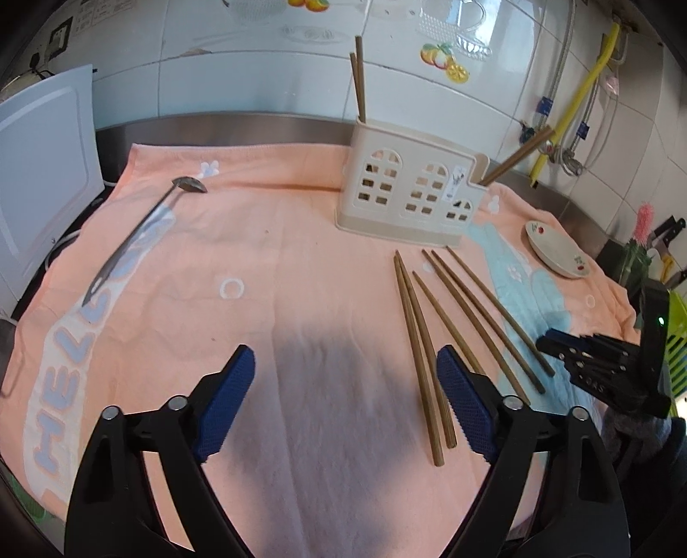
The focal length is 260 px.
Query: i need the depth for the spot at x=421, y=68
(A) 0.506 metres
(B) 0.324 metres
Result: (B) 0.324 metres
Query: Can you measure the spot at x=192, y=254 to the spot at x=402, y=194?
(A) 0.254 metres
(B) 0.518 metres
Result: (A) 0.254 metres
Query: The spot at x=360, y=288 vs the spot at x=459, y=365: is the first one nearer the camera?
(A) No
(B) Yes
Result: (A) No
Query: So how far away from us is the spot at x=402, y=194 in this picture?
(A) 0.307 metres
(B) 0.760 metres
(C) 0.483 metres
Result: (A) 0.307 metres
Query: Which one is closer to the lens, the spot at x=192, y=254 or the spot at x=403, y=183, in this image?
(A) the spot at x=403, y=183
(B) the spot at x=192, y=254
Result: (B) the spot at x=192, y=254
Query: Tell me the distance between the camera and the spot at x=403, y=116.
(A) 0.556 metres
(B) 0.388 metres
Result: (B) 0.388 metres
Query: How far do you reckon the spot at x=459, y=365 is from the spot at x=403, y=116?
(A) 0.116 metres
(B) 0.431 metres
(C) 0.278 metres
(D) 0.180 metres
Result: (B) 0.431 metres
